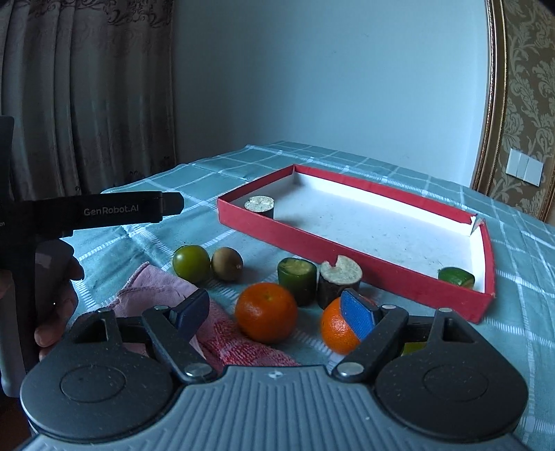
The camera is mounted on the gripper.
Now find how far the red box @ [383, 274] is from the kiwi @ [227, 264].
0.138 meters
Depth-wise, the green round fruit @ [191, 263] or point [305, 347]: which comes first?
point [305, 347]
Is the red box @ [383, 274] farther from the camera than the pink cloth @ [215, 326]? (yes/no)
yes
